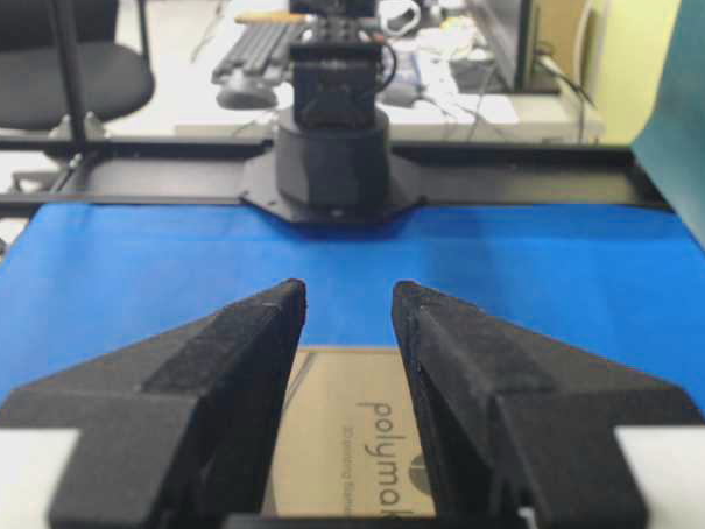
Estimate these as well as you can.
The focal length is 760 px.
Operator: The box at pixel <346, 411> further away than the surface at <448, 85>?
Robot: No
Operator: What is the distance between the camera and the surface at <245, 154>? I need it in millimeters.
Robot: 710
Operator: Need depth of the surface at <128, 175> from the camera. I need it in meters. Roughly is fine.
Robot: 0.67
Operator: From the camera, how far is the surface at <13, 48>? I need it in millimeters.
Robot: 1659
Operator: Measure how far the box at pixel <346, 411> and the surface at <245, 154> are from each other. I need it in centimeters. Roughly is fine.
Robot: 37
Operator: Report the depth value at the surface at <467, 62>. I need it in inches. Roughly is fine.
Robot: 47
